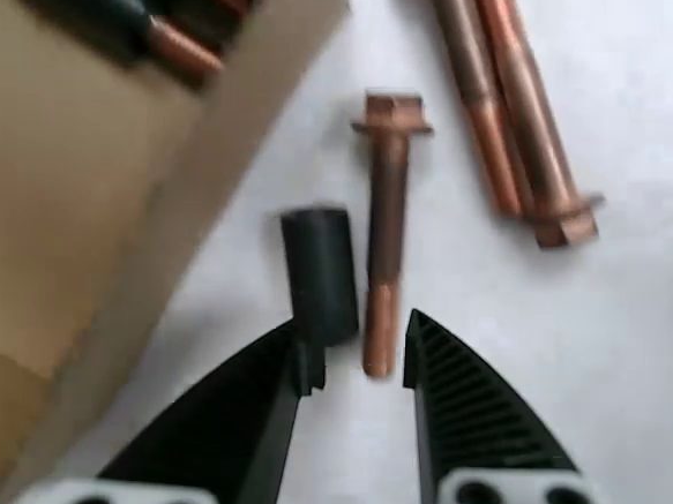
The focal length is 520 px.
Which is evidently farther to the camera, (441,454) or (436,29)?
(436,29)

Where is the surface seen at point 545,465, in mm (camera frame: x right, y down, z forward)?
(32, 33, 79)

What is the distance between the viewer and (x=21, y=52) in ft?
0.464

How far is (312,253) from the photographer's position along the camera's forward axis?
0.422ft

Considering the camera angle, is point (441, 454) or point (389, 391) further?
point (389, 391)

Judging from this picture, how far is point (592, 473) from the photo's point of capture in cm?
14.7

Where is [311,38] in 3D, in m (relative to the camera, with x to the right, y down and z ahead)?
(-0.006, -0.050, 0.122)

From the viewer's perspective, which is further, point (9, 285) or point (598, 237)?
point (9, 285)

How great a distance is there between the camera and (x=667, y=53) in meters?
0.124

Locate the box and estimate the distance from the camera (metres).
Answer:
(86, 233), 0.150 metres

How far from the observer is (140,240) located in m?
0.103

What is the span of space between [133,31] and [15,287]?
84 millimetres

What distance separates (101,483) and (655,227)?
0.134m

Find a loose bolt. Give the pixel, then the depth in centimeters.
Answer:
(384,220), 12.9 centimeters

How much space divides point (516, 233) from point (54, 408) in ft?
0.390

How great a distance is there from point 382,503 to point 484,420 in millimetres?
81

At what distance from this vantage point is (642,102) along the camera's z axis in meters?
0.127

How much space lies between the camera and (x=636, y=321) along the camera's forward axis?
137 mm

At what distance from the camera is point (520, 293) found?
5.51 inches

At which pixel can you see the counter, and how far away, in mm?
(638, 347), 138 mm
